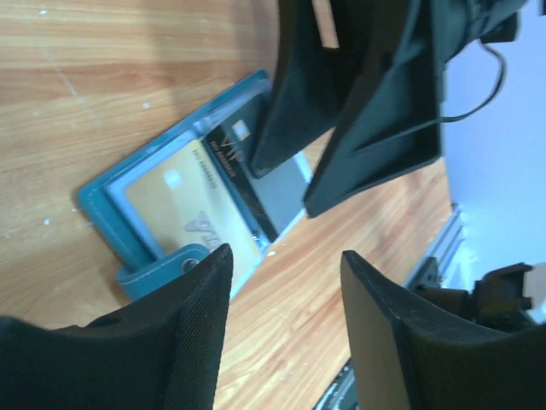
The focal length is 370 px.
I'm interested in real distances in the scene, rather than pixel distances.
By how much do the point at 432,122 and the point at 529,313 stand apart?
0.287 meters

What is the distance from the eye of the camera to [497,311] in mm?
373

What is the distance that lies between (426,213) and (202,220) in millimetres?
429

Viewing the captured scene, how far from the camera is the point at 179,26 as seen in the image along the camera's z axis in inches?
8.54

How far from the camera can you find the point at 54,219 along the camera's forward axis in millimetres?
161

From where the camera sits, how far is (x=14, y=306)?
0.488ft

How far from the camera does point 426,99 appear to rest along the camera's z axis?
18.0cm

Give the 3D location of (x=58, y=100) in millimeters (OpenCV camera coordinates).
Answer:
(-94, -46, 165)

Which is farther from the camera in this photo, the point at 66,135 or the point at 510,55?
the point at 510,55

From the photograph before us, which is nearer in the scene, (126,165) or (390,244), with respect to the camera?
(126,165)

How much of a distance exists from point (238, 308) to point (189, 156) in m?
0.103

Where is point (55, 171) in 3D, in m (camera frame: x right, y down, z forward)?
(-0.094, -0.015, 0.163)

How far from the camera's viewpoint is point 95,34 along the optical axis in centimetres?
17.9

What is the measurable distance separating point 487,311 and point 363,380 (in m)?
0.352

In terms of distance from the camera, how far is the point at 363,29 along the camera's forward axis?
19.9 centimetres

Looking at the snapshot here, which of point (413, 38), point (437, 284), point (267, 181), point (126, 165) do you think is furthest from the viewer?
point (437, 284)

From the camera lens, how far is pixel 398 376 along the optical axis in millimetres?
70
